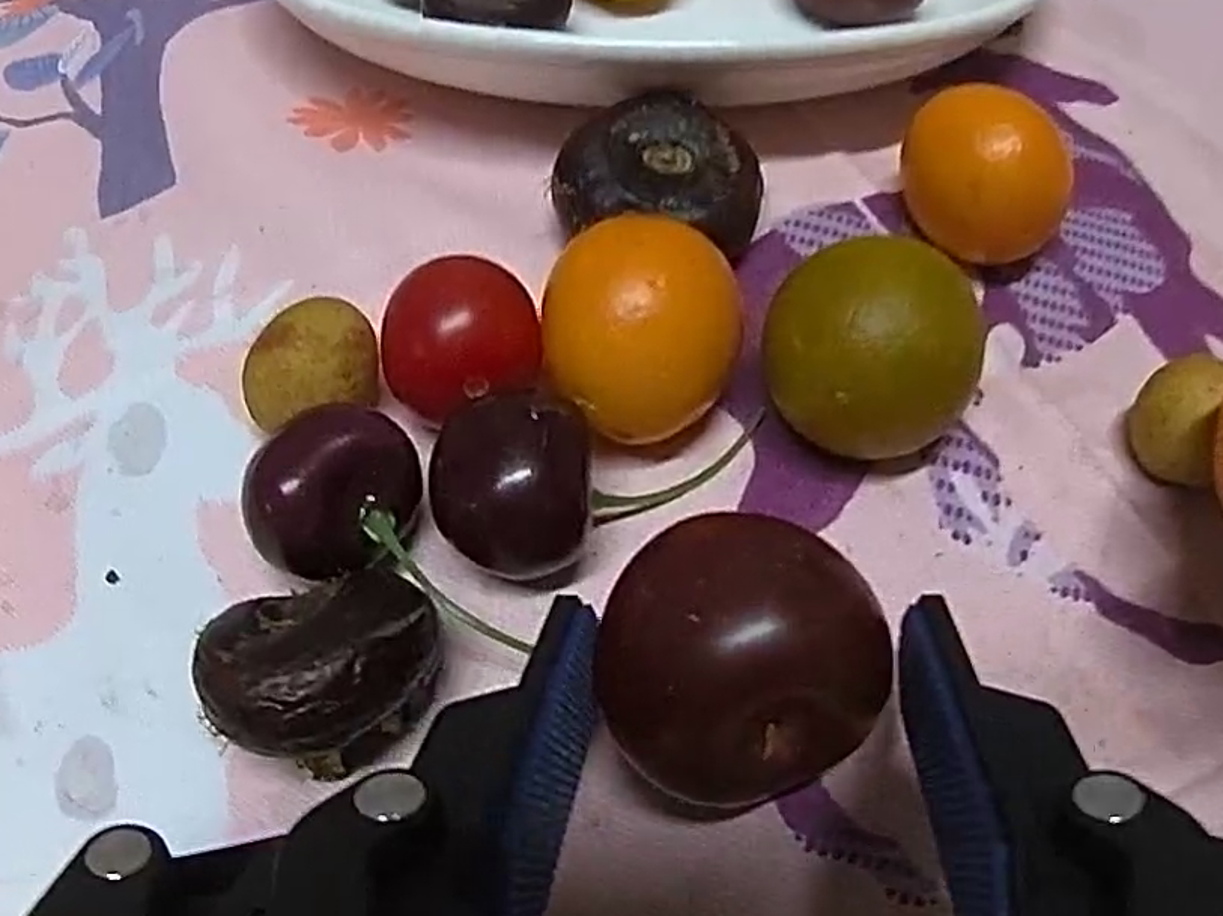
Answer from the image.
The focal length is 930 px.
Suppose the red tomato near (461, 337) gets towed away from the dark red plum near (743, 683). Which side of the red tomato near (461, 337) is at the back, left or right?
right
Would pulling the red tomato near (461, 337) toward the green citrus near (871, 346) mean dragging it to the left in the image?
no
